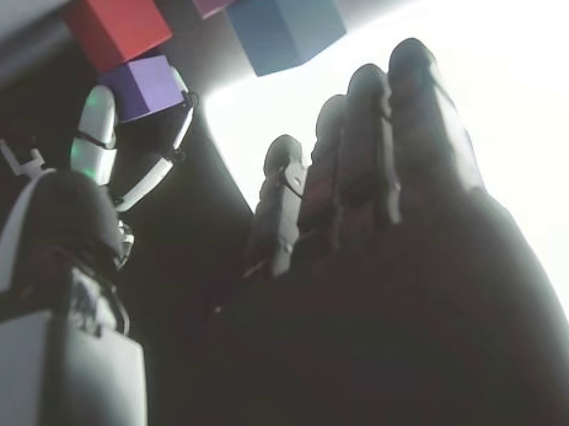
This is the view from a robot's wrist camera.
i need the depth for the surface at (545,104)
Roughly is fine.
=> 35cm or so.
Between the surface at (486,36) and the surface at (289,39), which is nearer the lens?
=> The surface at (289,39) is nearer.
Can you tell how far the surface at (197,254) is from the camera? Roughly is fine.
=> It's about 86cm away.
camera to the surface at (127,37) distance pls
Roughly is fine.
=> Around 37cm.
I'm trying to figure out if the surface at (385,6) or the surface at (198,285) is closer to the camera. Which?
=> The surface at (385,6) is closest.
